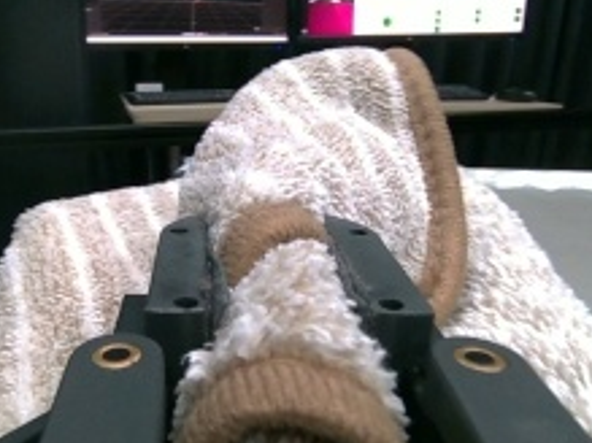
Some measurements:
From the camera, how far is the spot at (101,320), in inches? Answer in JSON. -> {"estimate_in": 5.4}
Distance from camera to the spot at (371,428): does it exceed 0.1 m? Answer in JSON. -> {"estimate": false}
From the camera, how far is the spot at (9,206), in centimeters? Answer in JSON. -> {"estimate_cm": 155.3}
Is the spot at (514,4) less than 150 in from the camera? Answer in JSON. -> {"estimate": true}
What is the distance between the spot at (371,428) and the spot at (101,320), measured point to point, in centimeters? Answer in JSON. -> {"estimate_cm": 9.0}
